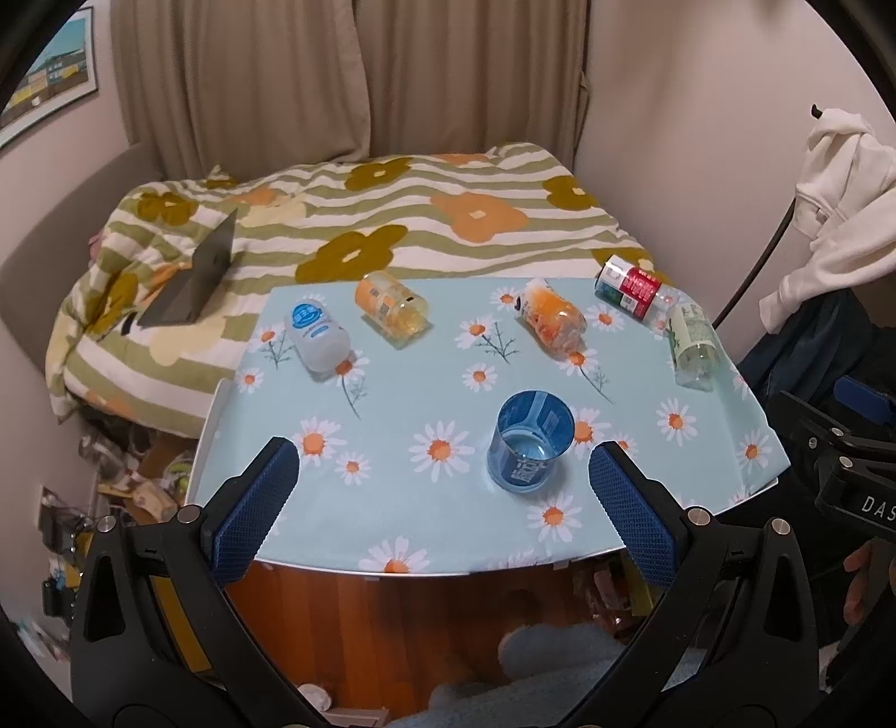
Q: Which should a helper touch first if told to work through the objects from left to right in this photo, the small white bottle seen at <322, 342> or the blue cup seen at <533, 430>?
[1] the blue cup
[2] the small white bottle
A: [2] the small white bottle
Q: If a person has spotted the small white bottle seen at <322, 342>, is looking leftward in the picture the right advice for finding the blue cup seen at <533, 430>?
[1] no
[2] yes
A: [1] no
